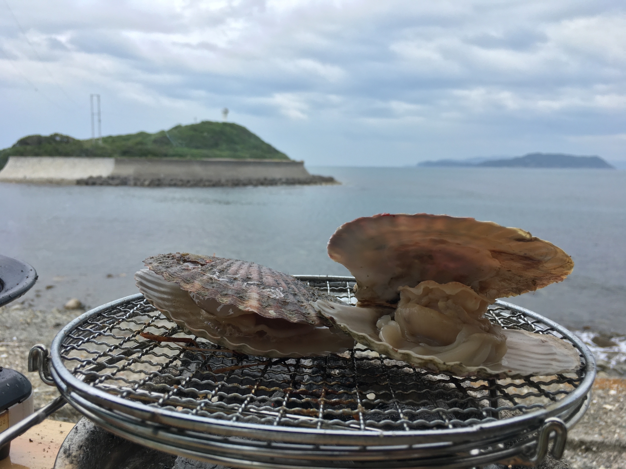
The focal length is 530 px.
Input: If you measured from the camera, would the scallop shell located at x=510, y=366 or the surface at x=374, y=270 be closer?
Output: the scallop shell located at x=510, y=366
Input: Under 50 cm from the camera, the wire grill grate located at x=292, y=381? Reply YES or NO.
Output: YES
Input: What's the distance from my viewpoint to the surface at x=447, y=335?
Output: 24.9 cm
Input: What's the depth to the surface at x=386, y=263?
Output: 27.0 cm
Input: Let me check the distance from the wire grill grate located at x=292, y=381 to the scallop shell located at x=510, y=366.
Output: 9.7 cm
